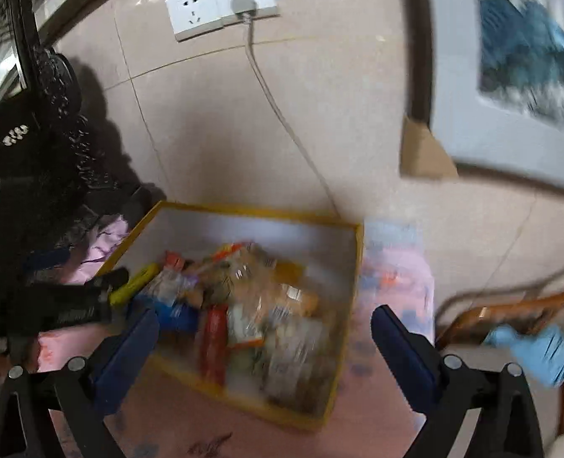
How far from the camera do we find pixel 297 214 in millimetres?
328

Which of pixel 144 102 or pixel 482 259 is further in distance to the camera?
pixel 482 259

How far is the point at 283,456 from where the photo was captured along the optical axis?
0.21 metres

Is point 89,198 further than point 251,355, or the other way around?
point 89,198

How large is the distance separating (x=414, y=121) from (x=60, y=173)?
2.290 feet

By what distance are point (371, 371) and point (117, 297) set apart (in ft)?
1.18

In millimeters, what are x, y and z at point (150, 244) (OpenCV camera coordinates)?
(-215, 24, 383)

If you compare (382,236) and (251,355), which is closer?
(251,355)

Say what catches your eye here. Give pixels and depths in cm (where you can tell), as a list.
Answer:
- wicker chair (520, 309)
- socket (223, 1)
- red stick pack (211, 343): 29.7 cm
- blue cloth (537, 351)

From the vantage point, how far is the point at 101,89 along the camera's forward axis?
38.9cm

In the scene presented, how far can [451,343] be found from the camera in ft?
1.66

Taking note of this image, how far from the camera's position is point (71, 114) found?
0.35 meters

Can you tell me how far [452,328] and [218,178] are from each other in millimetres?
641

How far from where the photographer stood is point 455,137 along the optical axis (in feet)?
0.96

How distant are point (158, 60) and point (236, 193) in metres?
0.31

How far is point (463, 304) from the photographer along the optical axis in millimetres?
587

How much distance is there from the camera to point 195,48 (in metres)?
0.32

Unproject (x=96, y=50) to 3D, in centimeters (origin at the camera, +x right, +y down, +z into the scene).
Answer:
(-36.5, -36.9, 32.1)
